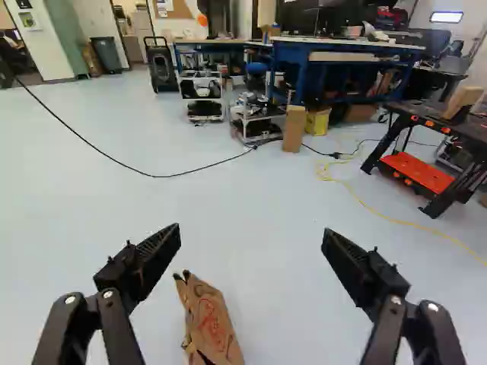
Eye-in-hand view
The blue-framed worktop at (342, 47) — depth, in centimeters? 147 cm
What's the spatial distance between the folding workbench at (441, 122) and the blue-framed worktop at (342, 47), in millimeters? 1039 mm
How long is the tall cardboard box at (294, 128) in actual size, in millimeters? 452 mm
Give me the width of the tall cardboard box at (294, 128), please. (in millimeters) 203 mm
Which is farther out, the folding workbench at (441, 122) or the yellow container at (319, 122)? the yellow container
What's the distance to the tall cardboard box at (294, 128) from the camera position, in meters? 1.80 m
